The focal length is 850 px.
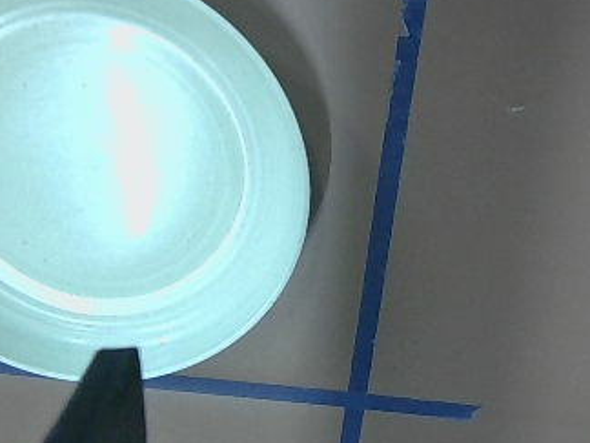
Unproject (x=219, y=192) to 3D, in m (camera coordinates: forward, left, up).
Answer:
(0.383, 0.034, 0.013)

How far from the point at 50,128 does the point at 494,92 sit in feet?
0.64

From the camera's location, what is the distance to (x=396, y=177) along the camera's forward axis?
0.38 meters

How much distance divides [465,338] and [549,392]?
54mm

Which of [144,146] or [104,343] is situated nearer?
[144,146]

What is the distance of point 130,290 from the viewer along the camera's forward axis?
40.7 cm

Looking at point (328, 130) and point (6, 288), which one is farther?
point (6, 288)

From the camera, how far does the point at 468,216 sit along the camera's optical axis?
1.274 feet

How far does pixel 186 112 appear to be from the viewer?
0.37m

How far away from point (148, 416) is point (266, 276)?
0.12 meters

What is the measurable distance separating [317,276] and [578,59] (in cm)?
15.4

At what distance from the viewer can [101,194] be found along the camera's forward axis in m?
0.39

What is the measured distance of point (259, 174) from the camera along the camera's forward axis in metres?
0.37

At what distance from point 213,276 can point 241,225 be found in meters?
0.03

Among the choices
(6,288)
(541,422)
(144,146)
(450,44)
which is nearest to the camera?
(450,44)

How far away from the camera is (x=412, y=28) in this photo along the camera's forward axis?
0.35 meters

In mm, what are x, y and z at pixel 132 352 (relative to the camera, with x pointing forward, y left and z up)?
(143, 27, -21)

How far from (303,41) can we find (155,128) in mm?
75

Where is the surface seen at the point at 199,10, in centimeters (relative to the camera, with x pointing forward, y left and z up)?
(33.0, 3.7, 8.3)

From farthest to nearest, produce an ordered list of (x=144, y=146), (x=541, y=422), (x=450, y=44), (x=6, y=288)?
(x=541, y=422) > (x=6, y=288) > (x=144, y=146) > (x=450, y=44)

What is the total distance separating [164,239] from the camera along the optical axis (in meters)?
0.40

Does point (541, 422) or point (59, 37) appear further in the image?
point (541, 422)

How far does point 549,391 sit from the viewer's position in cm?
42.9
